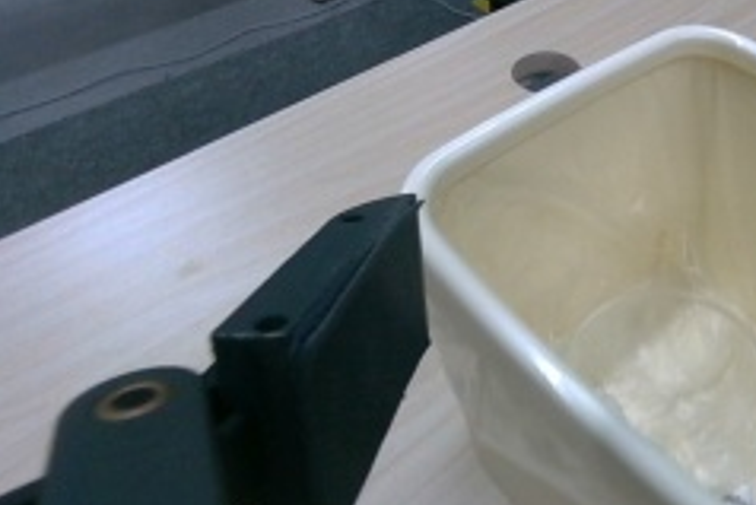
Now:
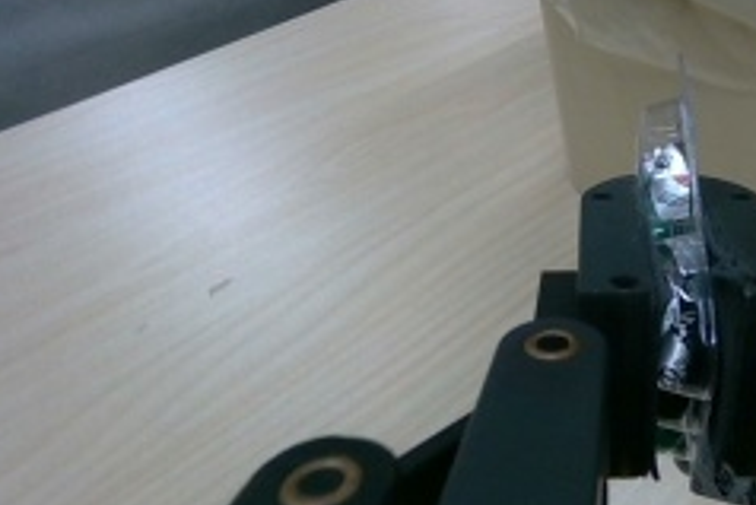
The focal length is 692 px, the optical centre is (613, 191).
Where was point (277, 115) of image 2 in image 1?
[126, 334]
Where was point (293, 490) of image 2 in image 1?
on the gripper
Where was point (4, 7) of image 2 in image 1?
out of view
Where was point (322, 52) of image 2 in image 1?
[187, 228]
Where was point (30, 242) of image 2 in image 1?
out of view
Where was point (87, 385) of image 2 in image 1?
out of view
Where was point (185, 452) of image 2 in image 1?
out of view
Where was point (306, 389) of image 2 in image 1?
out of view
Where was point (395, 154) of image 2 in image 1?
hidden
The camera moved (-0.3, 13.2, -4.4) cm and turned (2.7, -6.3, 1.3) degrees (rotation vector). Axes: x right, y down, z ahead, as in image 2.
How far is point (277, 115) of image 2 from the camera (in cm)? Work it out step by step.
Match in image 1: (126, 334)
Lens distortion: small
With the camera's turn undone = (126, 334) rotated by (-2.7, 6.3, -1.3) degrees = (231, 367)
Parallax in y = 367 − 115 = 252 px
Pixels from centre = 367 − 191 = 176 px
Depth = (focal length × move down − pixels from centre × move ahead) ÷ parallax = (692 × 13.2 − 176 × (-4.4)) ÷ 252 = (9134.4 − (-774.4)) ÷ 252 = 9908.8 ÷ 252 = 39.3 cm
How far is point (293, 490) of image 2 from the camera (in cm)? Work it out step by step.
Match in image 1: it moves with the camera, so can't triangulate
Depth by eye ≈ 5.5 cm
